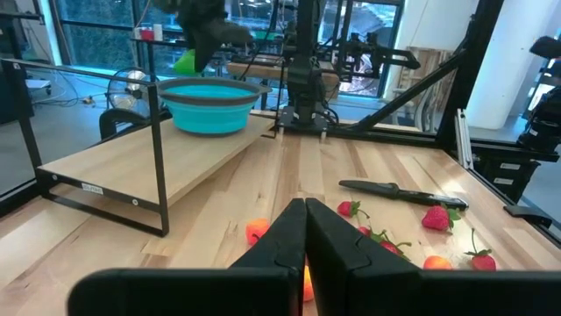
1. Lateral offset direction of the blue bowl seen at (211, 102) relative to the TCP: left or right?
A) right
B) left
B) left
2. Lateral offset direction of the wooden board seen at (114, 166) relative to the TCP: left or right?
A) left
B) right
A) left
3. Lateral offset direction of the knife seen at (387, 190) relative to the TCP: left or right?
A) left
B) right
B) right
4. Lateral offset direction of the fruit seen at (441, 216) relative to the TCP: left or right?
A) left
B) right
B) right
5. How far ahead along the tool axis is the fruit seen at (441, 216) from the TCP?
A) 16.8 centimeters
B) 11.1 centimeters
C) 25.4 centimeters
C) 25.4 centimeters
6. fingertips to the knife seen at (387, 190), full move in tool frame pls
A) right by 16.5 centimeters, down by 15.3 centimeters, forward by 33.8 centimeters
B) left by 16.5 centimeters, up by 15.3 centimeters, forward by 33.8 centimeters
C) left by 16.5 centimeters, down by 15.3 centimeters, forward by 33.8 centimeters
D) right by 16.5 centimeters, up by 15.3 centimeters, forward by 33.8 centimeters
A) right by 16.5 centimeters, down by 15.3 centimeters, forward by 33.8 centimeters
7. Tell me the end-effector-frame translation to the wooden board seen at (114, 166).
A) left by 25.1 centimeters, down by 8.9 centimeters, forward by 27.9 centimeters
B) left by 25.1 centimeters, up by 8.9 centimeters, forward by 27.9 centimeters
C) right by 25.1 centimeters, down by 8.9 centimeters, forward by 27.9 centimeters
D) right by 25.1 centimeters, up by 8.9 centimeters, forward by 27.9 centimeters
A) left by 25.1 centimeters, down by 8.9 centimeters, forward by 27.9 centimeters
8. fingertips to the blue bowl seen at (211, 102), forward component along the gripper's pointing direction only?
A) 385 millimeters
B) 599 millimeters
A) 385 millimeters
